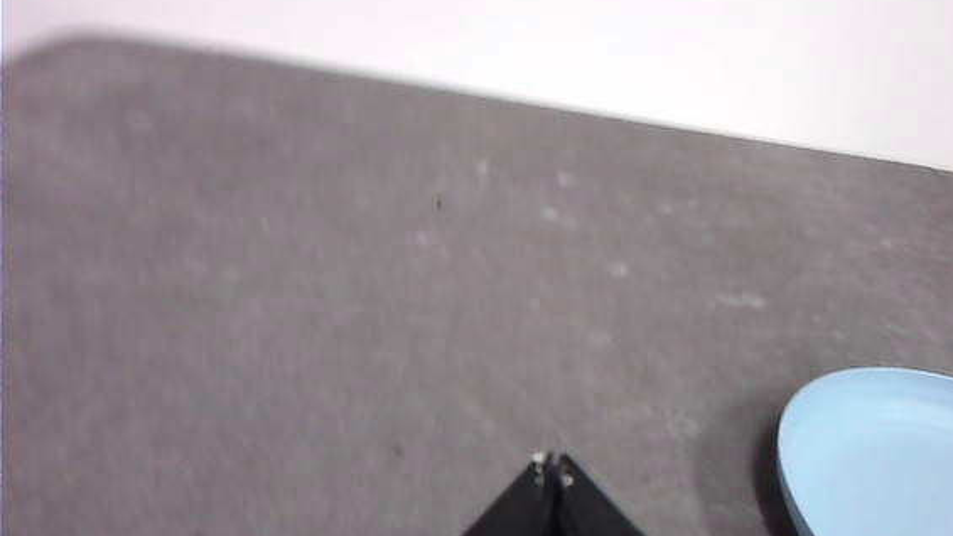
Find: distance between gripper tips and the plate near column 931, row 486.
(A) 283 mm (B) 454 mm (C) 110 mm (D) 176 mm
A
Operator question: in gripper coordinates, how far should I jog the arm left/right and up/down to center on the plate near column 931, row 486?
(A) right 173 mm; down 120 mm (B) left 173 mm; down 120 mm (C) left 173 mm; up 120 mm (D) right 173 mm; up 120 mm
A
